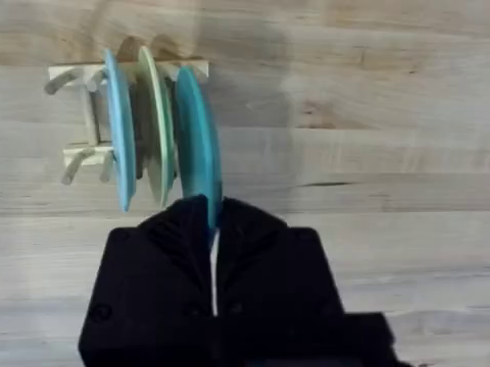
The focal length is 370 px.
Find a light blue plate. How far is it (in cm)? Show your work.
Position in the image: (119, 111)
Edges: (114, 56), (129, 201)
Apparent size = √((129 − 114)² + (201 − 56)²) = 146 px
True size ≈ 9.2 cm
Distance = focal length × true size / apparent size = 370 × 9.2 / 146 = 23.3 cm
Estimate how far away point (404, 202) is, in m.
0.404
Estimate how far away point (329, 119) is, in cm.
35.6
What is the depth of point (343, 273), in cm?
42.9
